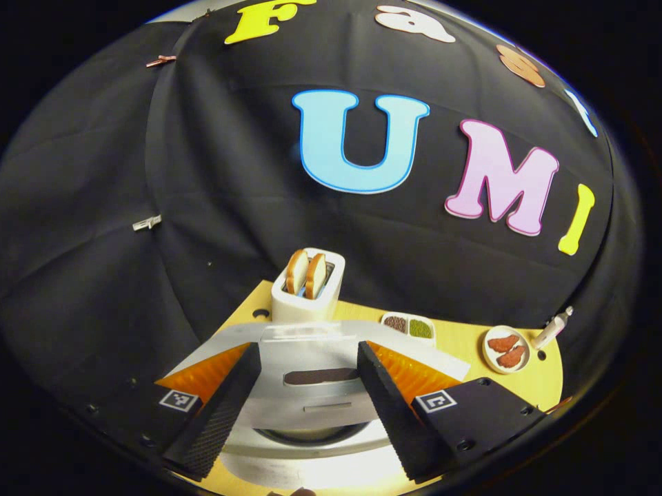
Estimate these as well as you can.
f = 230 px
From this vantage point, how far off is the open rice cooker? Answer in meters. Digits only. not in the image
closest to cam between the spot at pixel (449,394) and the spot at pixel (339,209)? spot at pixel (449,394)
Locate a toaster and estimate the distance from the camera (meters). (305,307), 0.405 m
